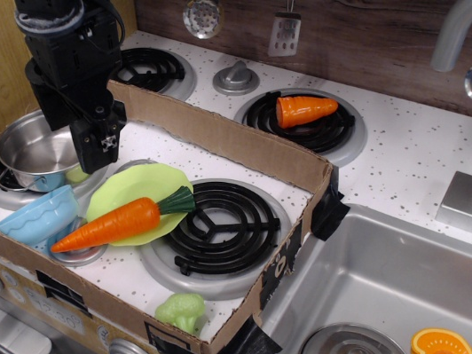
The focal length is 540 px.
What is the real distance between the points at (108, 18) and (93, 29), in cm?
1.1
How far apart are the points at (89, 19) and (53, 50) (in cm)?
2.7
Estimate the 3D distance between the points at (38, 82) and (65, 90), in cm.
4.4
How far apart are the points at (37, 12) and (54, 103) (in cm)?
9.9
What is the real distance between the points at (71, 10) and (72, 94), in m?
0.051
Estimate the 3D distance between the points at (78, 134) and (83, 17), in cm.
7.0
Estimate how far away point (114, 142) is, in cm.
34.1
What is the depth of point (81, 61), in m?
0.329
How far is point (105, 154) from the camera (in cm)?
37.5
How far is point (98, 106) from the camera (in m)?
0.328
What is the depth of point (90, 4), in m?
0.315
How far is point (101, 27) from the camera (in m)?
0.320
